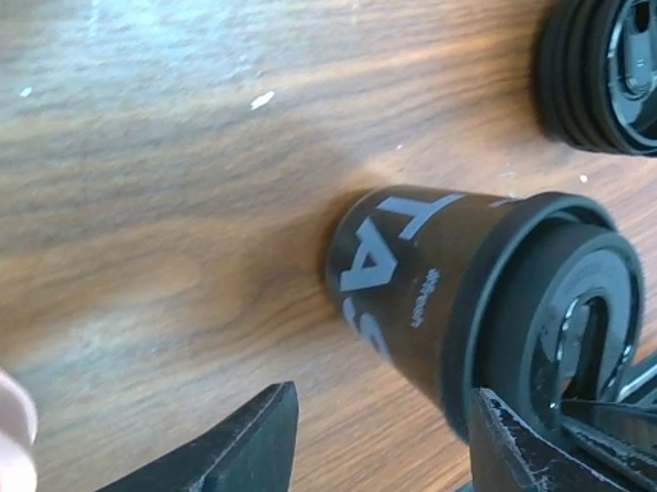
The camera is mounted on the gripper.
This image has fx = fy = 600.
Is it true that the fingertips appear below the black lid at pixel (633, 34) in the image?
yes
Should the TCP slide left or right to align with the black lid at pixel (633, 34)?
right
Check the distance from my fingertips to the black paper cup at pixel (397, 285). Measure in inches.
2.3
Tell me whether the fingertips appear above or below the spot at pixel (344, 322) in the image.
below
